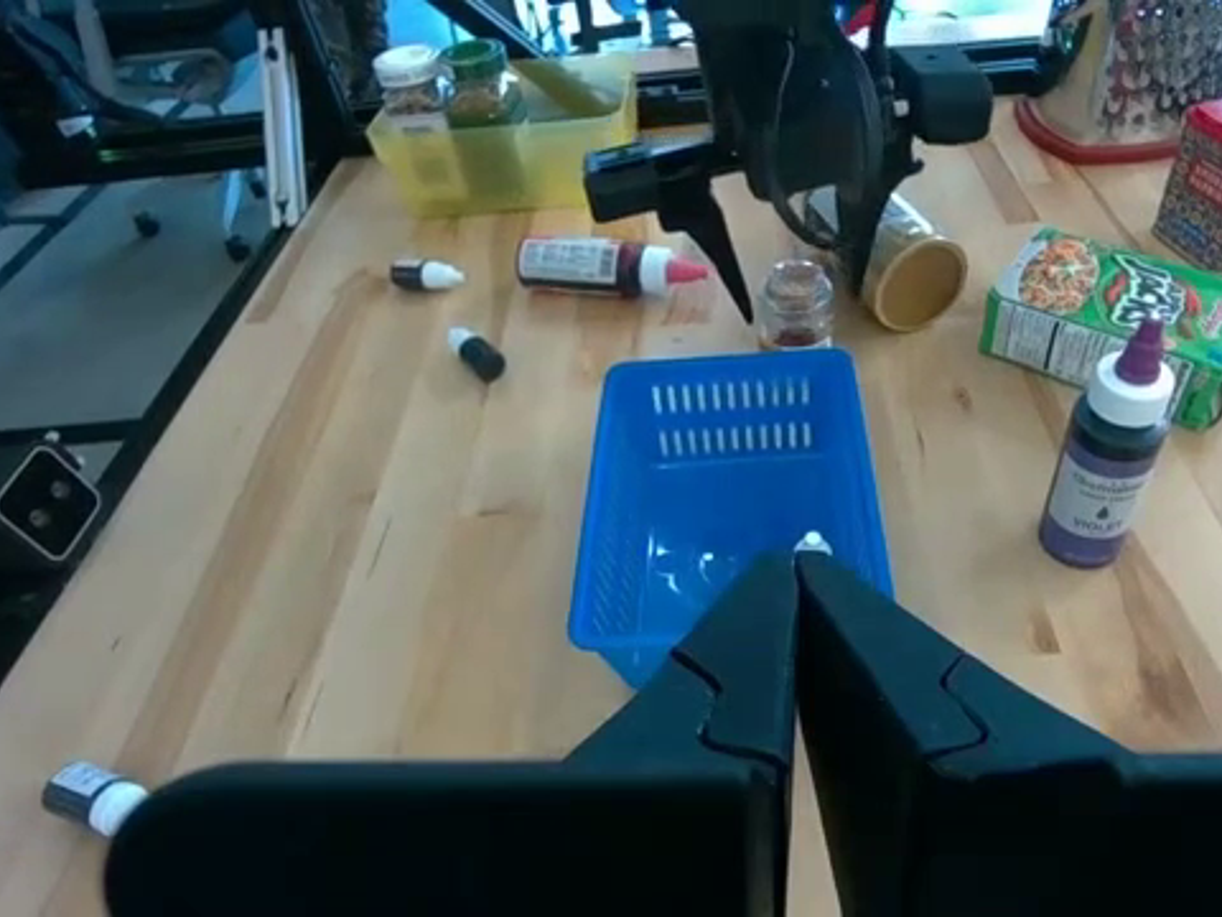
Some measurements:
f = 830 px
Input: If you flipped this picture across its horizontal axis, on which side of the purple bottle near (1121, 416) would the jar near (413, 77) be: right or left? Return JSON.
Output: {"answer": "left"}
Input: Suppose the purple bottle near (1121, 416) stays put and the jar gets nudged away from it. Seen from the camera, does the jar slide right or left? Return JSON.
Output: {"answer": "left"}
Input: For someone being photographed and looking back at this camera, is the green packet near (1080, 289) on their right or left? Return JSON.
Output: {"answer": "left"}
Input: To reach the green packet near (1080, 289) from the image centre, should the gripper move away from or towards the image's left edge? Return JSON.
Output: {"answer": "away from"}
